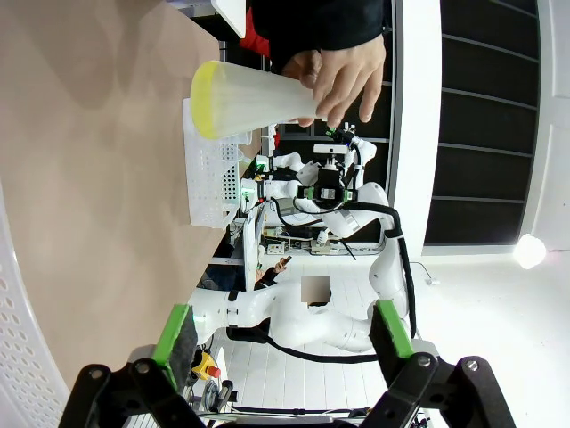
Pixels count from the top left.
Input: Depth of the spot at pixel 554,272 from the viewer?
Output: 399 centimetres
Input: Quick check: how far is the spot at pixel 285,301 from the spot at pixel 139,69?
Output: 72 centimetres
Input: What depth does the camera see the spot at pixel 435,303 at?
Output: 382 centimetres
